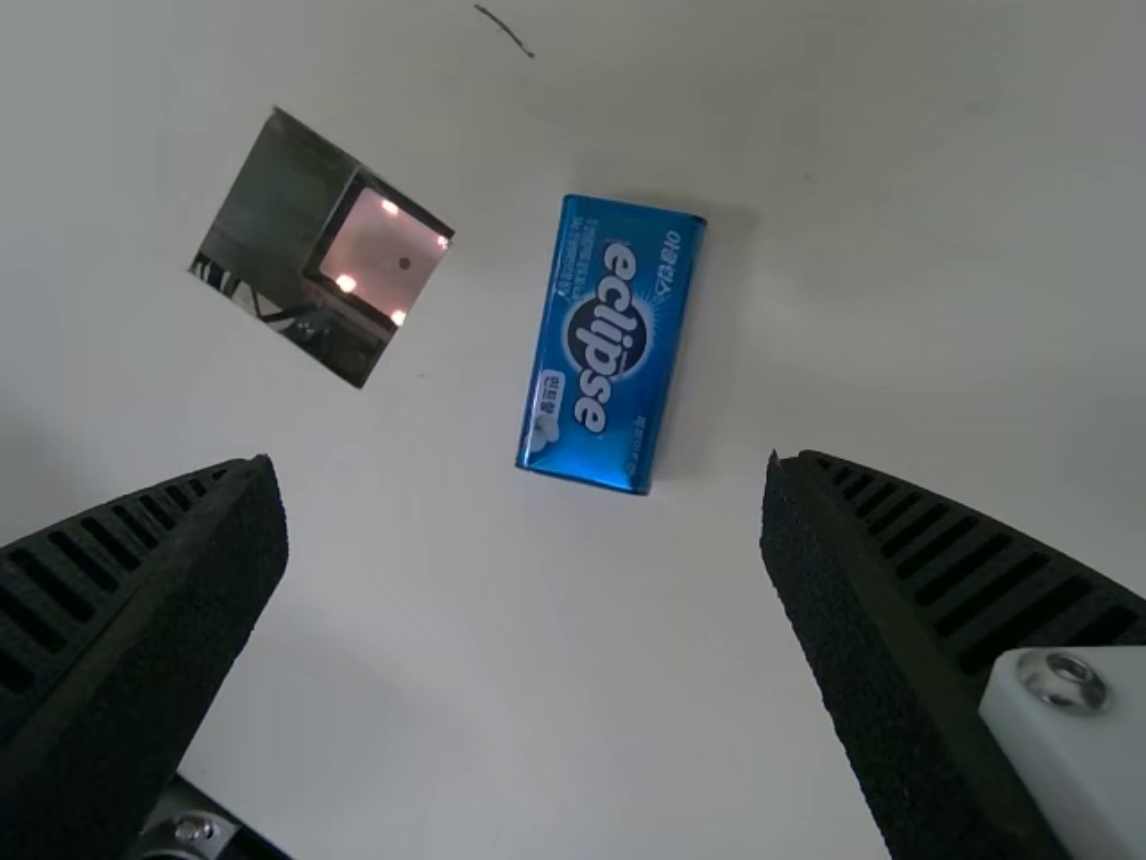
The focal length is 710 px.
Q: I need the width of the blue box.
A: 1.4 inches
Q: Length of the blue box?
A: 2.9 inches
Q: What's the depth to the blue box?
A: 7.2 inches
